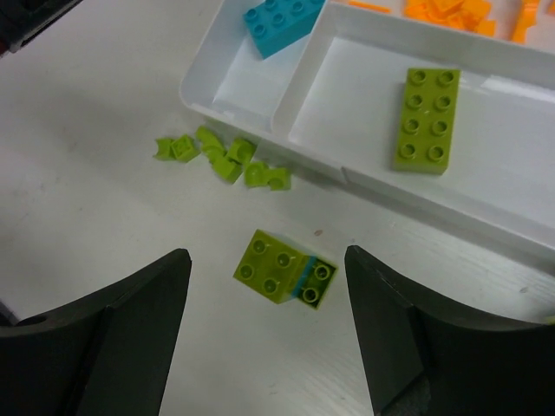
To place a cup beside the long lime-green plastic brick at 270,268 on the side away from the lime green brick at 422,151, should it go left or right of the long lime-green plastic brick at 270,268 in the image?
Left.
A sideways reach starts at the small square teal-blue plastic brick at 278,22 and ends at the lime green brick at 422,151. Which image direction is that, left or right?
Right.
